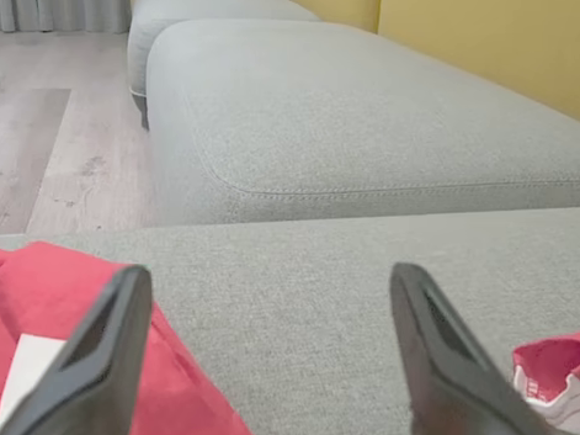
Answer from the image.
camera range to point (x=52, y=113) - 1.92 m
distance camera to point (x=211, y=26) - 1.36 m
viewer distance to point (x=14, y=75) - 2.36 m
point (x=84, y=139) observed depth - 1.68 m
measured distance point (x=0, y=154) to point (x=506, y=254) - 1.50 m
distant one of point (x=506, y=254), point (x=12, y=36) - Point (x=12, y=36)
point-to-point distance point (x=84, y=139)–point (x=12, y=36) - 1.83 m
viewer distance to point (x=0, y=154) - 1.56 m
